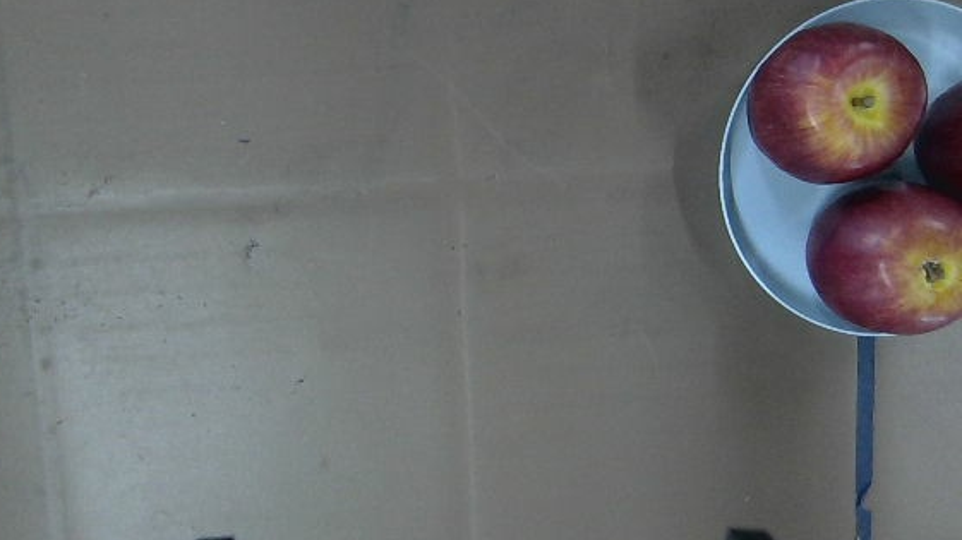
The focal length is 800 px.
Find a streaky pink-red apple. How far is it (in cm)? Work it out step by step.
Position in the image: (837, 98)
Opposite edges: (780, 46), (894, 160)
Span in pixels = √((894 - 780)² + (160 - 46)²) = 161 px
Actual span ≈ 7.7 cm
Depth = focal length × actual span / span in pixels = 800 × 7.7 / 161 = 38.3 cm
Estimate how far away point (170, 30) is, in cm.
43.9
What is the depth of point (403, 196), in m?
0.450
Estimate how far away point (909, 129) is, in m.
0.379
